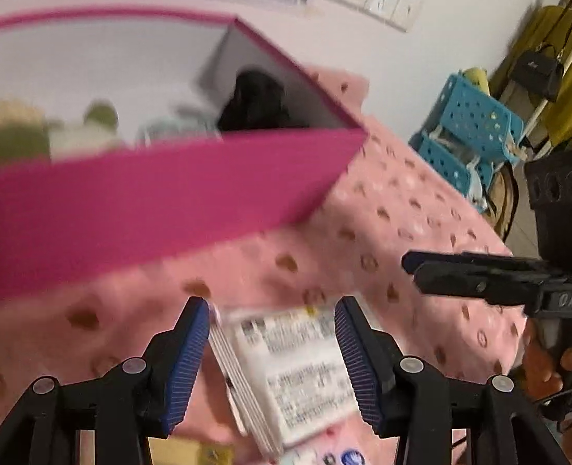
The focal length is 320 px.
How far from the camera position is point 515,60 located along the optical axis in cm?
85.8

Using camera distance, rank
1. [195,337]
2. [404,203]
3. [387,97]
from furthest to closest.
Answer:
1. [387,97]
2. [404,203]
3. [195,337]

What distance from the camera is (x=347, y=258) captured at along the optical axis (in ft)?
0.949

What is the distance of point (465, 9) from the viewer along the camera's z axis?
556 mm

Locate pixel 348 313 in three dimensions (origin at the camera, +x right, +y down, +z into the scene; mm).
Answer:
(21, 28, 105)

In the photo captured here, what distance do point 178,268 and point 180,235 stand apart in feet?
0.096

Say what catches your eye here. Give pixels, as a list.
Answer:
- black handbag (538, 74)

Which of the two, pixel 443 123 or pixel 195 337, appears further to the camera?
pixel 443 123

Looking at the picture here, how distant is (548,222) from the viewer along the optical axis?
17.8 centimetres

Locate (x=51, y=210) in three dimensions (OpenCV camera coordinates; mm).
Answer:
(-109, -10, 121)

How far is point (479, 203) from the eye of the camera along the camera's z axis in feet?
2.965

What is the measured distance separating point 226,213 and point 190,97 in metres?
0.221

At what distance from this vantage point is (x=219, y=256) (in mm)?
239

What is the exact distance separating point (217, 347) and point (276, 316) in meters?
0.043

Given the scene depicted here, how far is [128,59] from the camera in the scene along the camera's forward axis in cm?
29.0

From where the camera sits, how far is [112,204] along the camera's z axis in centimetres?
14.4

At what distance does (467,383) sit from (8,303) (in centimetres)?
23.7

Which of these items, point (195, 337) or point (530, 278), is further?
point (530, 278)
